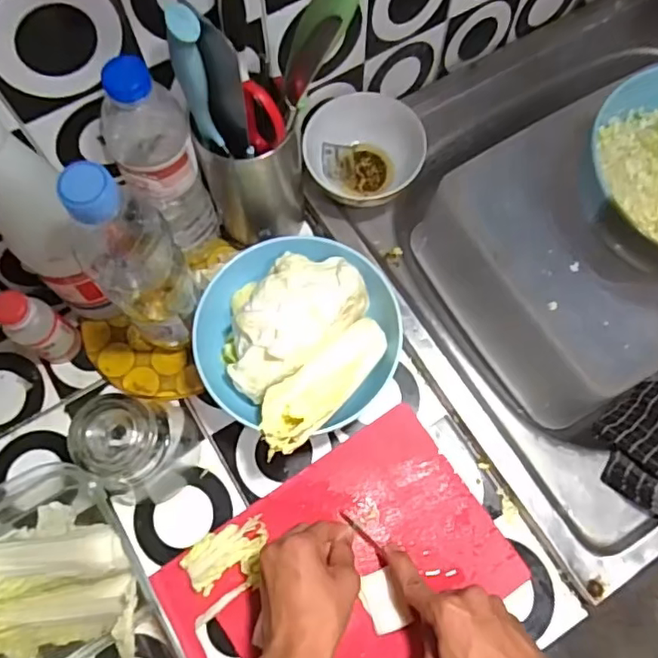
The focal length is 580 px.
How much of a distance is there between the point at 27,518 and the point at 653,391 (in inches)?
22.83

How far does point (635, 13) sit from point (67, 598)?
0.874m

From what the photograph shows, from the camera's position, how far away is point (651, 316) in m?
0.528

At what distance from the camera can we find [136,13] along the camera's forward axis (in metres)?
0.391

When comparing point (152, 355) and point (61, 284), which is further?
point (152, 355)

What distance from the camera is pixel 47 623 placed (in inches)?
18.47

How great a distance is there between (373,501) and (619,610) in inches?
36.98

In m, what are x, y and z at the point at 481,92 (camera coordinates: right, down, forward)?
(0.170, -0.263, 0.648)

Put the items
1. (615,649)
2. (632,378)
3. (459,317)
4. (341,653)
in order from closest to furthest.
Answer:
(341,653) → (632,378) → (459,317) → (615,649)

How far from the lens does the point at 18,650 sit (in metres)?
0.465

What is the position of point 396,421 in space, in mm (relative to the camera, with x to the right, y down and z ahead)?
(62, 84, 531)

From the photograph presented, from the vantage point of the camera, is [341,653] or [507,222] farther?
[507,222]

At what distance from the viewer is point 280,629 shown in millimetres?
403

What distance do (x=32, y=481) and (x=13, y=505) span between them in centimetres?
2.4

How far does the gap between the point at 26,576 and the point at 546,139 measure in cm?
61.8

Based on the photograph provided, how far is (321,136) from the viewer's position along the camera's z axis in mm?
586

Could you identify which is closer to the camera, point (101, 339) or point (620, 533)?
point (620, 533)

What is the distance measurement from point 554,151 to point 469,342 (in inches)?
8.60

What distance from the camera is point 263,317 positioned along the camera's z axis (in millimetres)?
475

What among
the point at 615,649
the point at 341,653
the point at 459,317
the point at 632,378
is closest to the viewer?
the point at 341,653

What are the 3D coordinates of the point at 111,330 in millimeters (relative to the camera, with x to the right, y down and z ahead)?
(-209, 2, 558)

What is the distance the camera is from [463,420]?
0.531m

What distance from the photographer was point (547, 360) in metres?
0.546
